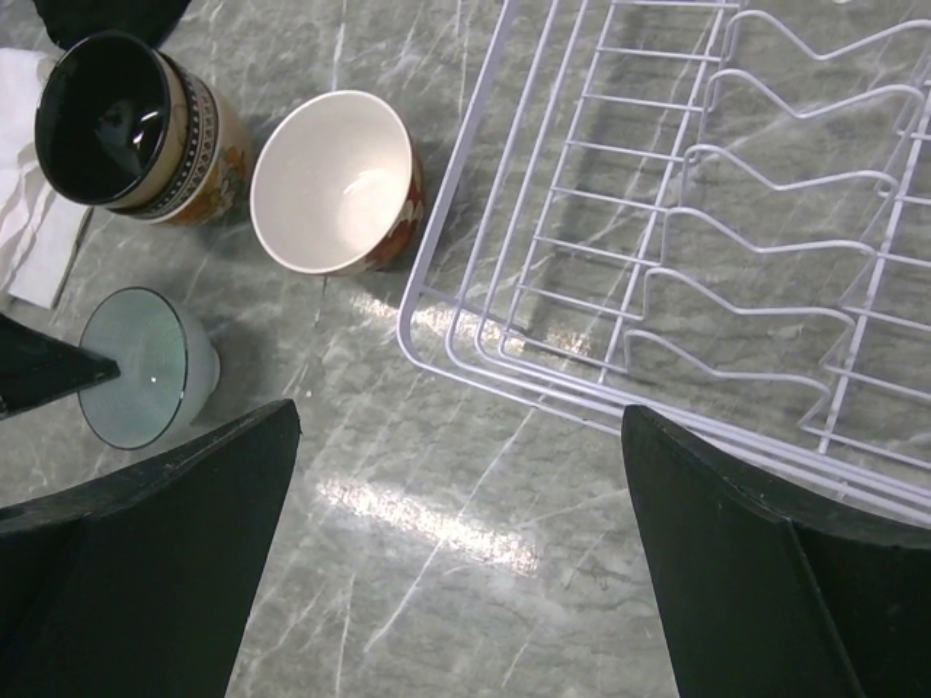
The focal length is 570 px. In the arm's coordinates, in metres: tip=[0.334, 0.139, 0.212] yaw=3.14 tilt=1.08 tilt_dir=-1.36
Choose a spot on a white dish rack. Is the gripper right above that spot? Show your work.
White dish rack: at (661, 253)
Going straight down, the gripper lands at: (600, 428)
Offset right in the image ≈ 0.039 m
Offset up in the image ≈ 0.099 m
Image right, in the arm's axes = (cos(yaw), sin(yaw)) = (cos(3.14), sin(3.14)) = (-1.000, 0.002)
Image up, in the arm's axes = (-sin(yaw), cos(yaw)) = (-0.002, -1.000)
Move = offset right × image right + offset up × image up = 0.039 × (-1.000, 0.002) + 0.099 × (-0.002, -1.000) = (-0.039, -0.099) m
New position = tip + move = (0.334, 0.139) + (-0.039, -0.099) = (0.295, 0.040) m
Length of the move = √((-0.039)² + (-0.099)²) = 0.106 m
Lined up (within 0.02 m)? 0.106 ≥ 0.02, so no
